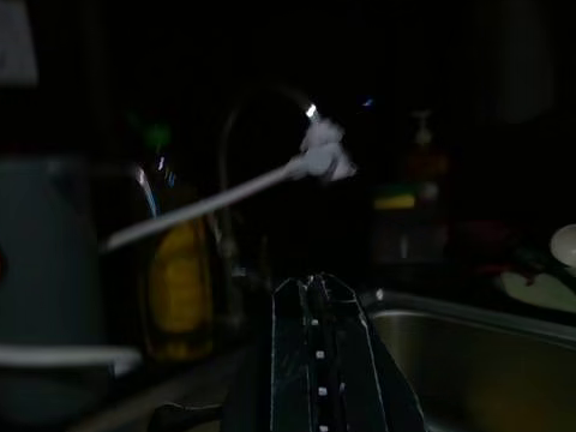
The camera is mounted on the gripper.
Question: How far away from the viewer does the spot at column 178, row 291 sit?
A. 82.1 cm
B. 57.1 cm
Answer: B.

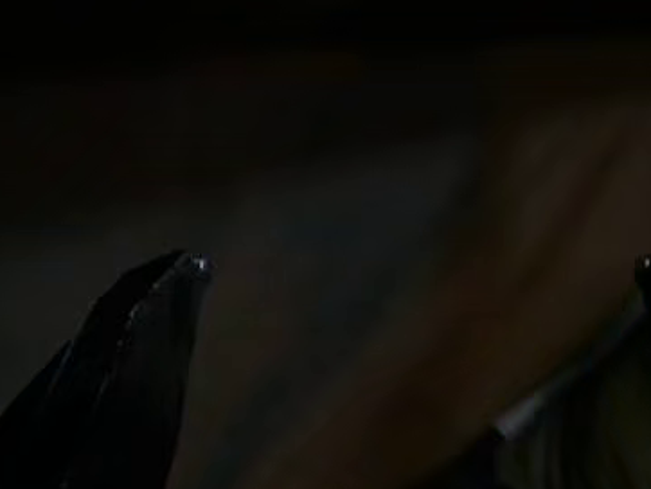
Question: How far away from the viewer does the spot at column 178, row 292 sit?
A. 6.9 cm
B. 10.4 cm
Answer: B.

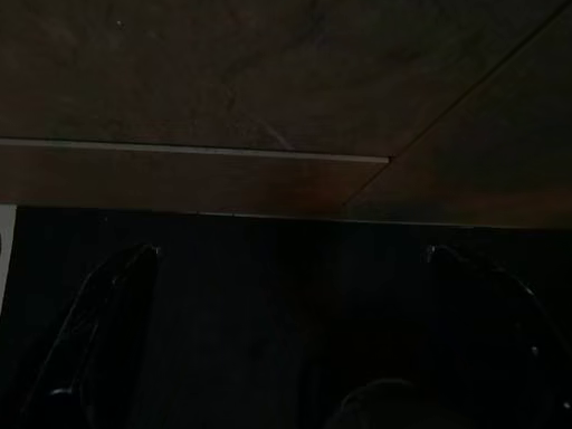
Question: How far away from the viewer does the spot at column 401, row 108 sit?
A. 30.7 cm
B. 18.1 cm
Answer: A.

